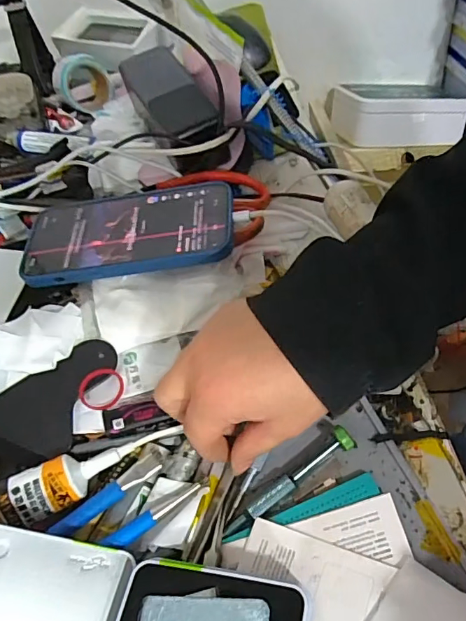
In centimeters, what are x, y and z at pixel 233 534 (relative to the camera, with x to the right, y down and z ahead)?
(0.1, 14.3, 28.1)

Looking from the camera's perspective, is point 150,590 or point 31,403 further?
point 31,403

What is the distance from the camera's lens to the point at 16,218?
47.0 cm

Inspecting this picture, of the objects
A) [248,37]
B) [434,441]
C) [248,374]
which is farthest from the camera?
[248,37]

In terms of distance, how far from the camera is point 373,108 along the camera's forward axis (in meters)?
0.82

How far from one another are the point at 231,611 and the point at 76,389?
0.614 feet

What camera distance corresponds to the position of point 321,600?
0.24 m

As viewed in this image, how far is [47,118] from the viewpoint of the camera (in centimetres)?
57.8

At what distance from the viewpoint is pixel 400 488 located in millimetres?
275

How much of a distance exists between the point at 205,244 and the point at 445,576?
0.902 ft

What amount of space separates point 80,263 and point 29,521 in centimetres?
18.3

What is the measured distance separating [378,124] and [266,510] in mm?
757

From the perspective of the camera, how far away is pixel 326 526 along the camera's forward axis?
268 mm

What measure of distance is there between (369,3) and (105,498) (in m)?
0.93

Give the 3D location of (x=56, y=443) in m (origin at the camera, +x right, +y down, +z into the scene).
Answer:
(-0.118, 0.094, 0.332)

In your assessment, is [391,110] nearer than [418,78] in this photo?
Yes

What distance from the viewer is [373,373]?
9.44 inches

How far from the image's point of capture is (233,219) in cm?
37.3

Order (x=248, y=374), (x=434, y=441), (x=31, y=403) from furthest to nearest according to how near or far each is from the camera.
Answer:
1. (x=31, y=403)
2. (x=434, y=441)
3. (x=248, y=374)

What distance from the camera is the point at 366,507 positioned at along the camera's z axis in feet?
0.88

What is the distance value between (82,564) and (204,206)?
0.26 metres

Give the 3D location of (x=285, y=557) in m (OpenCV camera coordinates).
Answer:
(0.032, 0.150, 0.263)

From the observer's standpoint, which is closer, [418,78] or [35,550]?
[35,550]
